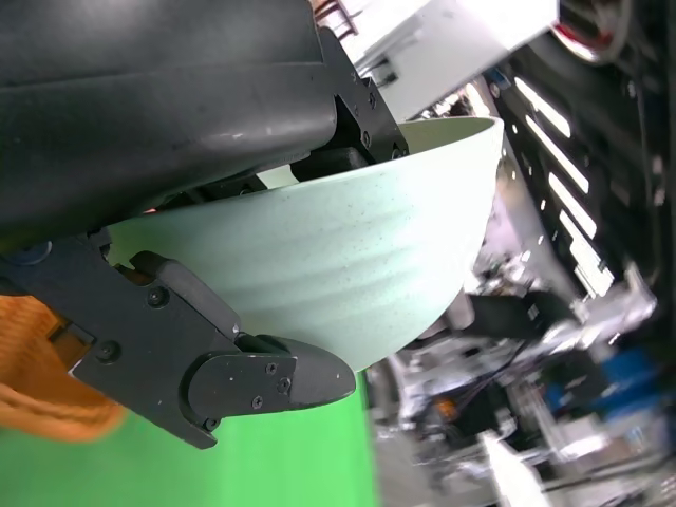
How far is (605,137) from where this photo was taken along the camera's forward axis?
459.6 cm

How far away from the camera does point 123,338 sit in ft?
0.297

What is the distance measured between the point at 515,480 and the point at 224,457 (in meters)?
1.331

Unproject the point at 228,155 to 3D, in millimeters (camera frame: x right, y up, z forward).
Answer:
(-24, 21, 87)

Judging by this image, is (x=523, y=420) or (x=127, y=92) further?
(x=523, y=420)

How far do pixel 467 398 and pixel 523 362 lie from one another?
1.461 ft

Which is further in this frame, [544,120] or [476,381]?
[544,120]

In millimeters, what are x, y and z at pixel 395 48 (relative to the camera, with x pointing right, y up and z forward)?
(160, 657, 1310)

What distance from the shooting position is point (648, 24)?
3.493m

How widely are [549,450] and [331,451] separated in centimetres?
280.6

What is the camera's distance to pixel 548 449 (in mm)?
2743

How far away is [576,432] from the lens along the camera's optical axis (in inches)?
159.78

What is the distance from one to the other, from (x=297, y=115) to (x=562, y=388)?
3.226m

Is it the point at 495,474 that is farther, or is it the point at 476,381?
the point at 476,381

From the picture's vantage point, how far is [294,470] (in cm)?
47.1

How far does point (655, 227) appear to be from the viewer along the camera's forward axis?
4.495 meters

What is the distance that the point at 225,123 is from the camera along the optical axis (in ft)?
0.279
